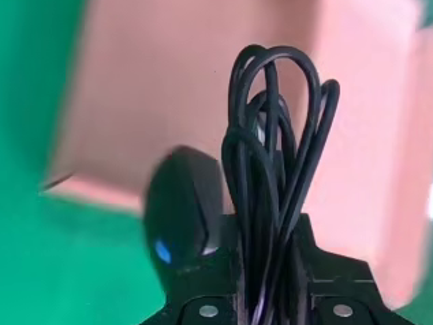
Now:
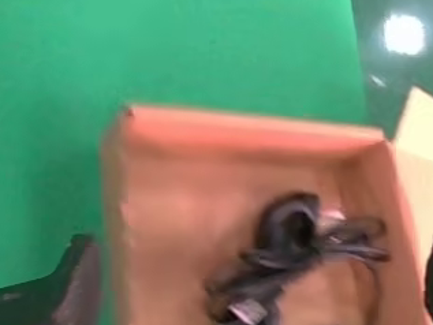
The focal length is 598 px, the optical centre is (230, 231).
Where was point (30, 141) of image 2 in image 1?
out of view
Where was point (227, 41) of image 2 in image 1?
out of view
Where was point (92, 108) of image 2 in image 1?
out of view
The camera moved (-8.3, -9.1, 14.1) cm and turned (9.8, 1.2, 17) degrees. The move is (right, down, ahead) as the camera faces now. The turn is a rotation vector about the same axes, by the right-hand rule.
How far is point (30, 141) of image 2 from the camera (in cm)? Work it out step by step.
Same point in image 1: out of view, so can't triangulate
Depth ≈ 32.1 cm
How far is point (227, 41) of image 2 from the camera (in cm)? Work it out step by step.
Same point in image 1: out of view, so can't triangulate
Depth ≈ 40.8 cm
